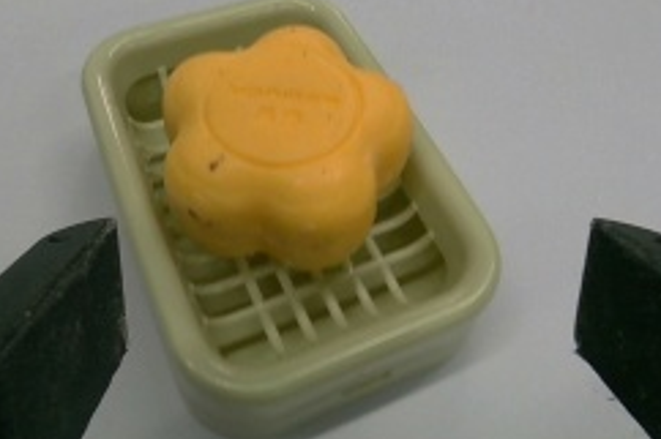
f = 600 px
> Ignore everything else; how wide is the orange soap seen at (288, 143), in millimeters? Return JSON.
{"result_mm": 62}
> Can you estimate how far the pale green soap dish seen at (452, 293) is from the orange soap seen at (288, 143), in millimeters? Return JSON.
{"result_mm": 53}
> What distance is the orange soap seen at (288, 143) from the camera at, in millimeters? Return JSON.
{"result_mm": 137}
